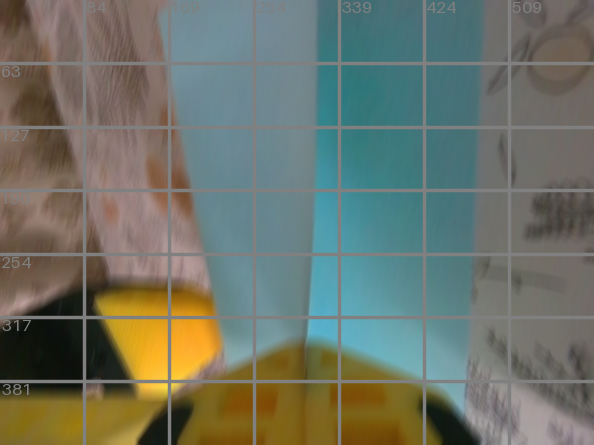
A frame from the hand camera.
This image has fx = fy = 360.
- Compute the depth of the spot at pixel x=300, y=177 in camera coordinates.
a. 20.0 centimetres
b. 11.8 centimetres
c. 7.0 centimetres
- b. 11.8 centimetres
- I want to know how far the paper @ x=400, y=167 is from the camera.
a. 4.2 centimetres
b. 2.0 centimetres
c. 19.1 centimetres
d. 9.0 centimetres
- d. 9.0 centimetres
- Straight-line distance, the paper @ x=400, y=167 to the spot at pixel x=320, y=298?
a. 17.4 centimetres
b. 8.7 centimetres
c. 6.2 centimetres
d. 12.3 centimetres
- c. 6.2 centimetres
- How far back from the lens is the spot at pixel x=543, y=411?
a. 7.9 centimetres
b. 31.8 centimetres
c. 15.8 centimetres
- a. 7.9 centimetres
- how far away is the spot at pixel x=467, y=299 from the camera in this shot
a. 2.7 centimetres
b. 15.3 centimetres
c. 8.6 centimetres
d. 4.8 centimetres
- c. 8.6 centimetres
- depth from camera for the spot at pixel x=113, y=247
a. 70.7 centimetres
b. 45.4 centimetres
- b. 45.4 centimetres
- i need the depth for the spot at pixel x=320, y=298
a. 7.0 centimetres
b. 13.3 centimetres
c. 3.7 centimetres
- b. 13.3 centimetres
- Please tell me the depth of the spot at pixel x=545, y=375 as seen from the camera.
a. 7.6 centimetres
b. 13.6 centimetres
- a. 7.6 centimetres
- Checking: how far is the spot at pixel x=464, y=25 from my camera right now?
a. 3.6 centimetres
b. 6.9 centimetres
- b. 6.9 centimetres
